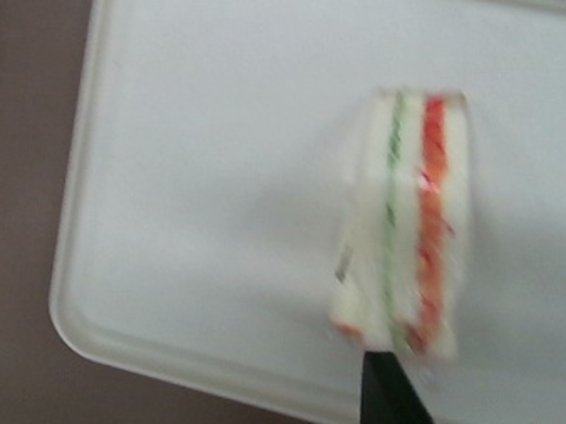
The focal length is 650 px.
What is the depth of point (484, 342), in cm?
37.3
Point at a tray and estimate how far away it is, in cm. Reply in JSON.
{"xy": [220, 76], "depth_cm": 37.7}
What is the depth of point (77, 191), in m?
0.404
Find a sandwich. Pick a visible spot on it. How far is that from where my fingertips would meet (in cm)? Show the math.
Where the fingertips would meet: at (175, 359), depth ≈ 16.3 cm
Sandwich: at (406, 227), depth ≈ 36.4 cm
Ahead = object depth − fingertip depth = 36.4 − 16.3 = 20.1 cm
Right of the fingertips ≈ 11.4 cm
Down from the fingertips ≈ -1.0 cm
Total distance = √(ahead² + right² + down²) = √(20.1² + 11.4² + (-1.0)²) = 23.1 cm
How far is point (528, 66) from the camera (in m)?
0.346
